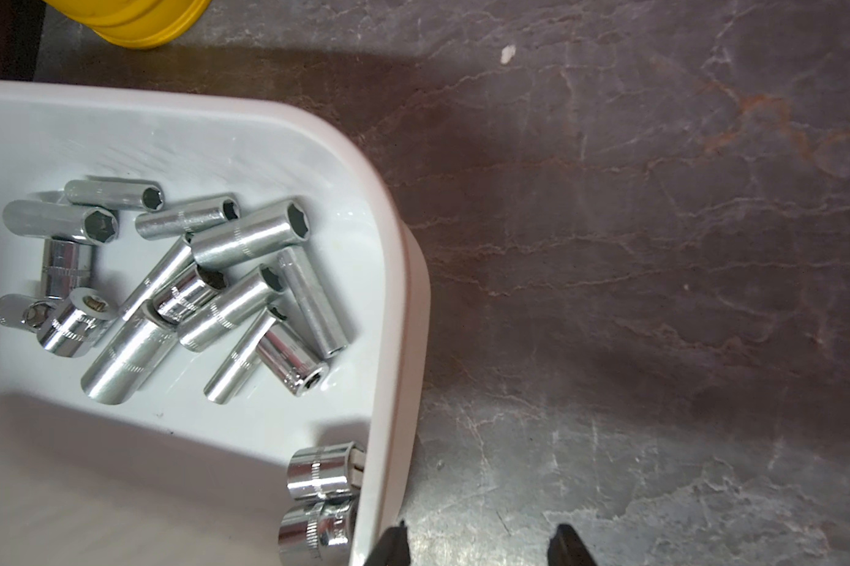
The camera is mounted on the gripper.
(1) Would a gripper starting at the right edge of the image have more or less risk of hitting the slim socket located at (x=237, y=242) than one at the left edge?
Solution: less
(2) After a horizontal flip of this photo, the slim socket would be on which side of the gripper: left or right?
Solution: right
